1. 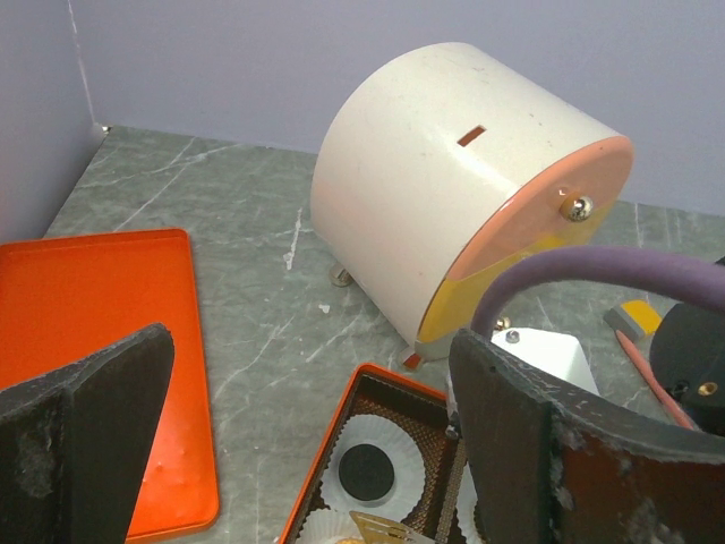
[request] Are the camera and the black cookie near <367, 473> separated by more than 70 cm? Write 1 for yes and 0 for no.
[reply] 0
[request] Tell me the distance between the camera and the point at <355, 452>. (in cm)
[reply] About 42.0 cm
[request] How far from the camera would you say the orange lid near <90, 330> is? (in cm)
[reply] About 46.0 cm
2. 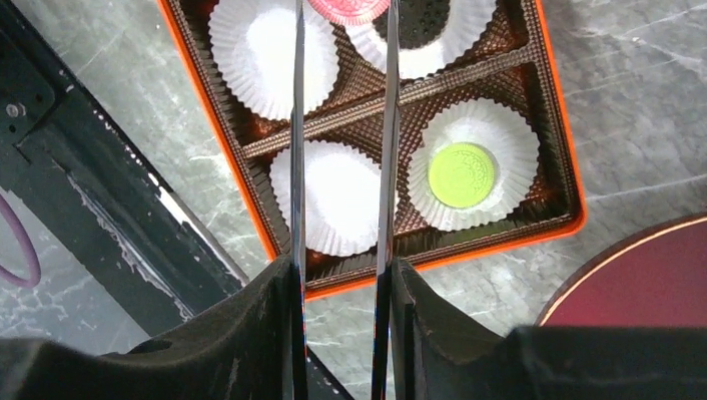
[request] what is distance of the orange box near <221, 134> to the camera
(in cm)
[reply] About 27.7 cm
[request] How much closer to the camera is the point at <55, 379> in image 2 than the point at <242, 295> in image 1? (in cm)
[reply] 48.7 cm
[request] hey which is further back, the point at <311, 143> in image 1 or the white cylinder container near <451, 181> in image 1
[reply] The point at <311, 143> in image 1
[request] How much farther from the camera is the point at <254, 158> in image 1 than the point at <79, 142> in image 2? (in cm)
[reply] 31.7 cm
